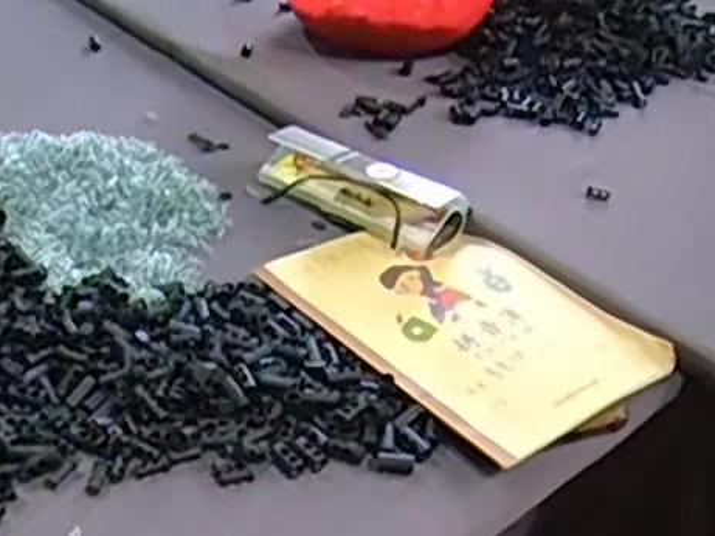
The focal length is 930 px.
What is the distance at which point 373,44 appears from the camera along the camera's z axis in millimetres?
852

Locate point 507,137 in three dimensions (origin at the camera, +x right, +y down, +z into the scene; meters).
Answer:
(0.122, -0.106, 0.757)

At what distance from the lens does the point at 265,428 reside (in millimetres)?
465

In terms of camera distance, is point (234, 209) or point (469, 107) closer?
point (234, 209)

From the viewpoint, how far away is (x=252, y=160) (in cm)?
70.6

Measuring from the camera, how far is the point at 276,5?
3.100ft

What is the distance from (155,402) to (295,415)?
0.233 ft

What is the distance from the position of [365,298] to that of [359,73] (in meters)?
0.317

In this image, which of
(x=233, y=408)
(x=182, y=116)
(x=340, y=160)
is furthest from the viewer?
(x=182, y=116)

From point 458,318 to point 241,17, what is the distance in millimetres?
519

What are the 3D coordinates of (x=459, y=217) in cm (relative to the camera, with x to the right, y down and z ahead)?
(6.8, -3.4, 62.1)

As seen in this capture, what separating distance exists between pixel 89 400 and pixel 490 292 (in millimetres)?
242

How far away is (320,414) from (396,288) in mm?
122

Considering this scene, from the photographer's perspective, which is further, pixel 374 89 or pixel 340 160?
pixel 374 89

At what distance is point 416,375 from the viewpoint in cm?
50.0

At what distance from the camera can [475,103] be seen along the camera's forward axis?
78.7 cm

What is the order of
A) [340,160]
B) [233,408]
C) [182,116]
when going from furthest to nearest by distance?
1. [182,116]
2. [340,160]
3. [233,408]

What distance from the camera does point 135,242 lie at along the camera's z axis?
0.599m

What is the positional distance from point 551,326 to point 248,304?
17.8 centimetres

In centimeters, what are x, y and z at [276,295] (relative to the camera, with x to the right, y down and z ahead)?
(-4.8, 1.6, 55.8)

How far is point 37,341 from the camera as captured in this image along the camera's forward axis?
491 mm

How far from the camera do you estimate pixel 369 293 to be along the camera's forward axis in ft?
1.850

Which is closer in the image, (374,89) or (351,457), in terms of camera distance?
(351,457)
